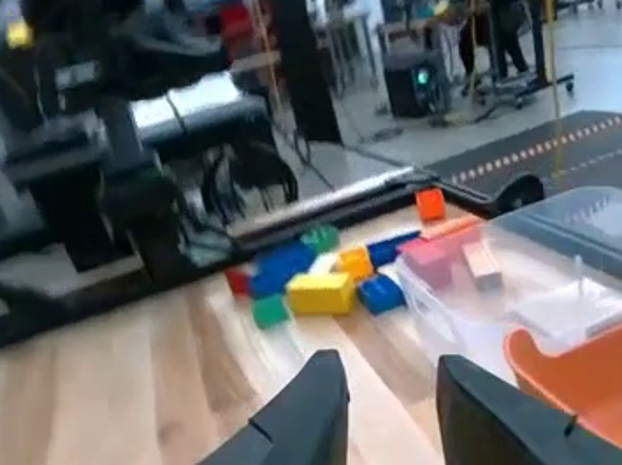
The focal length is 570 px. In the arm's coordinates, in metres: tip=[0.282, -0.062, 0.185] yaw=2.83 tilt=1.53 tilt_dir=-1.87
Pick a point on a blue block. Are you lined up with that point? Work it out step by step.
Blue block: pixel (380, 293)
Spot straight below the gripper: below the picture
Gap right in the picture ≈ -0.008 m
Gap up in the picture ≈ 0.389 m
Picture right, in the arm's axes = (cos(yaw), sin(yaw)) = (cos(2.83), sin(2.83)) = (-0.952, 0.307)
Picture up, in the arm's axes = (-sin(yaw), cos(yaw)) = (-0.307, -0.952)
Move = gap right × picture right + gap up × picture up = -0.008 × (-0.952, 0.307) + 0.389 × (-0.307, -0.952) = (-0.112, -0.373) m
New position = tip + move = (0.282, -0.062) + (-0.112, -0.373) = (0.170, -0.435) m
Length of the move = √((-0.112)² + (-0.373)²) = 0.389 m
Lined up (within 0.02 m)? 0.389 ≥ 0.02, so no
